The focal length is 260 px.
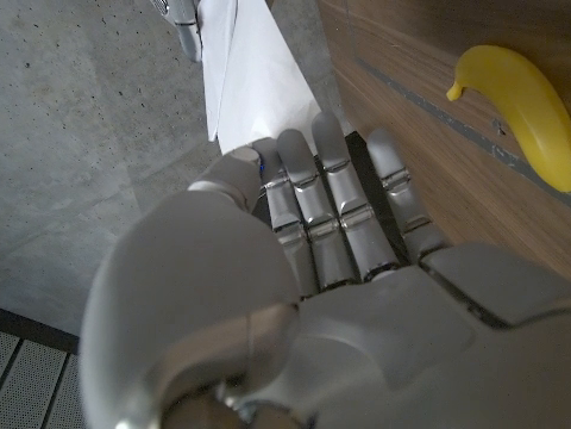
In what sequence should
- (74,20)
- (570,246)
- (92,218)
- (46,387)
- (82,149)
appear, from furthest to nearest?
1. (46,387)
2. (92,218)
3. (82,149)
4. (74,20)
5. (570,246)

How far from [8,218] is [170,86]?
66.6cm

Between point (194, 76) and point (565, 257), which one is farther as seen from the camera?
point (194, 76)

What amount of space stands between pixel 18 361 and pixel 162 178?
36.17 inches

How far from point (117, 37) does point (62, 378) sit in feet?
4.266

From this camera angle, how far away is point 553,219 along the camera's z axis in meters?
0.256

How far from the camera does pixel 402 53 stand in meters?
0.413

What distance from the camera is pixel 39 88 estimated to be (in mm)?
729

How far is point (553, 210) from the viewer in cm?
25.2

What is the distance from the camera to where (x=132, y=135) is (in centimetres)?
84.0

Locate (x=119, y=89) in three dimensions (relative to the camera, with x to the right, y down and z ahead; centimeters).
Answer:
(-45.1, -31.1, 76.6)

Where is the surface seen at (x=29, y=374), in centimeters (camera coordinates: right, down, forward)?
(-101.7, 58.8, 111.3)

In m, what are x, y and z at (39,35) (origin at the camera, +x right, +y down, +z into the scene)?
(-0.573, -0.385, 0.672)

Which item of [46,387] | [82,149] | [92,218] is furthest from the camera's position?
[46,387]

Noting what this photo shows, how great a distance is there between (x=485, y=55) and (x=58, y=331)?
67.05 inches

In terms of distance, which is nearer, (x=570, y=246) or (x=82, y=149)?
(x=570, y=246)

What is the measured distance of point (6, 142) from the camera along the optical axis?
0.781m

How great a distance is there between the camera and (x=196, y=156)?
91.9cm

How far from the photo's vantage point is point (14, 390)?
1.058m

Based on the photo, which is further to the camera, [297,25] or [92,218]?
[92,218]

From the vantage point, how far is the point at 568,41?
18.6 cm

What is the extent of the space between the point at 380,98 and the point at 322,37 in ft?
1.115

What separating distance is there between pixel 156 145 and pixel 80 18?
0.313 metres
